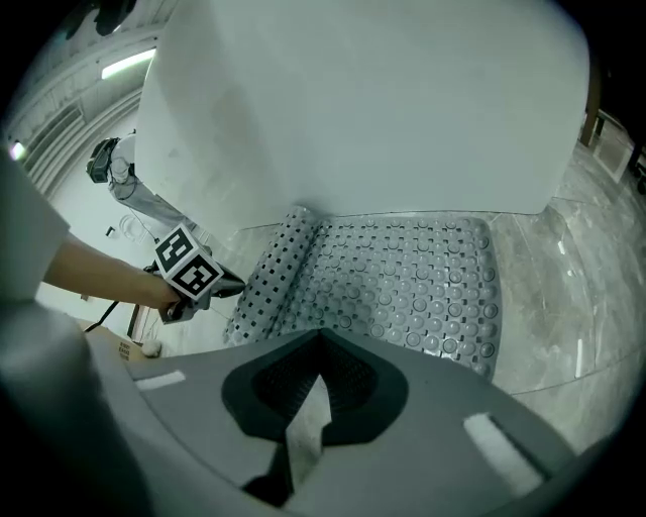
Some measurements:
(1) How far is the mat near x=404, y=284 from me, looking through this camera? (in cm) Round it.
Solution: 24
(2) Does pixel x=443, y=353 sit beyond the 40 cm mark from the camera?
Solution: no
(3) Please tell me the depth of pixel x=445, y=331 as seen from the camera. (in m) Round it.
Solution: 0.18
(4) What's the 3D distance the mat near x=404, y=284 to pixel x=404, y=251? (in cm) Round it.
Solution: 6
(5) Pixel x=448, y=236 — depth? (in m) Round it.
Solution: 0.24
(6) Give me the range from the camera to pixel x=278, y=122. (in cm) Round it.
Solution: 21
